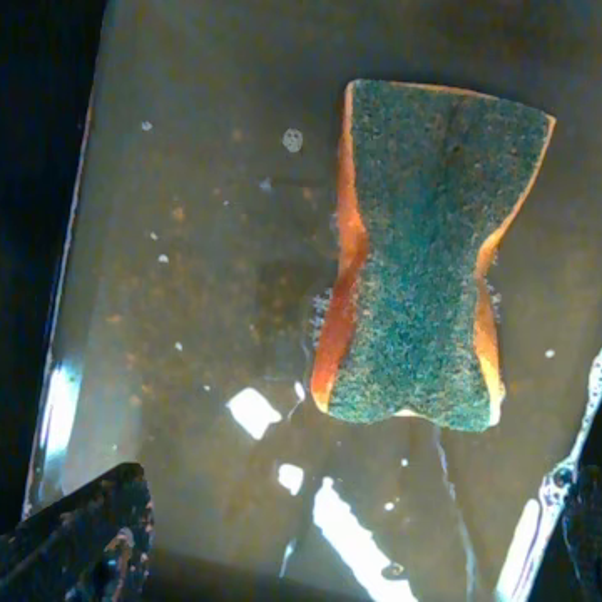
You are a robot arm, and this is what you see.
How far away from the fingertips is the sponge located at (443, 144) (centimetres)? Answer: 8.4
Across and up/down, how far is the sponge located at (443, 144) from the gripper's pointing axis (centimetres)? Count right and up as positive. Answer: (2.1, 4.8)
